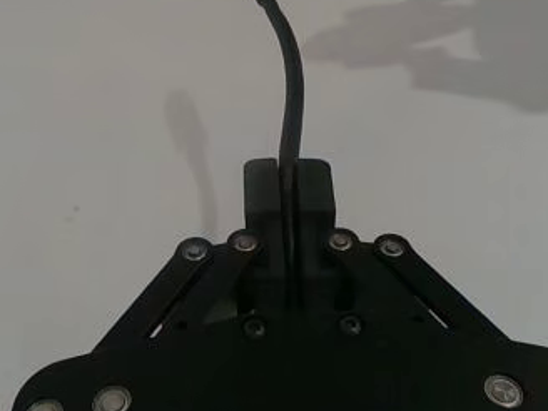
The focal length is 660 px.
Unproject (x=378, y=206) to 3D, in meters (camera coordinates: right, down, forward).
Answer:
(0.038, 0.000, 0.243)

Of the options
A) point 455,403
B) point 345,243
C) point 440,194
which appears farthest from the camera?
point 440,194

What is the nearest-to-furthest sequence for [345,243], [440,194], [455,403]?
[455,403]
[345,243]
[440,194]

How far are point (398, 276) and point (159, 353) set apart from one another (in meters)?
0.058

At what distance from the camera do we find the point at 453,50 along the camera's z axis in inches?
10.92

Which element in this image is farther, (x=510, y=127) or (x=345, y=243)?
(x=510, y=127)

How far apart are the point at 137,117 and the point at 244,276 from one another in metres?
0.166

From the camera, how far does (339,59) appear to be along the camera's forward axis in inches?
11.30

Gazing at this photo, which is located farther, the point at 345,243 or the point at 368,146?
the point at 368,146

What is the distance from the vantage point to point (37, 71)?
0.322 meters

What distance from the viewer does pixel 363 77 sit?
27.9 cm

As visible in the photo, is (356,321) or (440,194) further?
(440,194)

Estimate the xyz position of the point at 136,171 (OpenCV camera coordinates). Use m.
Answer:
(-0.058, -0.015, 0.275)

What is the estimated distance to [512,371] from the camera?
10.6cm

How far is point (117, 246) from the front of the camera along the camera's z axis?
25.6 cm

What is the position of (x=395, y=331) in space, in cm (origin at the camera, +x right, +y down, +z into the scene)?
(2.0, 2.1, 11.3)

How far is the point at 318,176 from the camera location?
6.40 inches

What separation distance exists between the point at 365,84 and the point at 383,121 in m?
0.022

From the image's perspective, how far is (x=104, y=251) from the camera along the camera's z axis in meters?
0.257

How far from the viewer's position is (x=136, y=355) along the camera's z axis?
10.9 centimetres

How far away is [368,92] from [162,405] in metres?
0.198

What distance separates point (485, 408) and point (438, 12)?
22.9 centimetres

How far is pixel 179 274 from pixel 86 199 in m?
0.142
